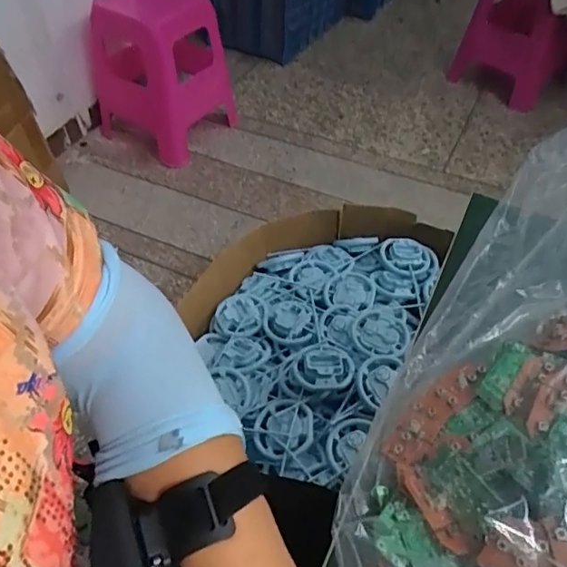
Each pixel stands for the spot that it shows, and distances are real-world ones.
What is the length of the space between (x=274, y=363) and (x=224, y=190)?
0.821m

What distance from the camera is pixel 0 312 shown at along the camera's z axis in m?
0.212

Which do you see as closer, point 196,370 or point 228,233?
point 196,370

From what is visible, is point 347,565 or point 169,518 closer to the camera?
point 169,518

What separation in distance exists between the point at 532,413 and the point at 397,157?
1.403 m

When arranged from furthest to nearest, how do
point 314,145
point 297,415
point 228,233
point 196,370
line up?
point 314,145
point 228,233
point 297,415
point 196,370

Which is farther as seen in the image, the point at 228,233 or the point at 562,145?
the point at 228,233

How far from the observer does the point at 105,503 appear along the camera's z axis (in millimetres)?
302

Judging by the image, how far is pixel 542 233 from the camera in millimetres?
397

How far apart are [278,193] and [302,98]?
0.474 m

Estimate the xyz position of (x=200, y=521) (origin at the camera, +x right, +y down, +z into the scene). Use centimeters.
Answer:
(-4.5, 12.9, 28.2)

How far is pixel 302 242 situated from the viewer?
1.143m

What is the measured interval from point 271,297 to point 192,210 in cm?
65.0

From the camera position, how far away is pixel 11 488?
19.4cm

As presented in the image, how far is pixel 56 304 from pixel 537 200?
13.15 inches

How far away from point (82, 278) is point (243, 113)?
1.667 meters

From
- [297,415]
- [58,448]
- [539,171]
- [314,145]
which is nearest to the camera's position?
[58,448]

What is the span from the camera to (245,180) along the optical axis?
1616mm

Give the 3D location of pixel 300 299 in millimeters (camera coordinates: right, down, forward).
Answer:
(33, 32, 1005)

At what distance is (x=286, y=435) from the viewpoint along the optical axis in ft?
2.735

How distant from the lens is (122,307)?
0.311 meters

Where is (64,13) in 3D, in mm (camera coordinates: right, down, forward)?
(-648, -802, 1510)

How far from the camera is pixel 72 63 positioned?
1.597 meters
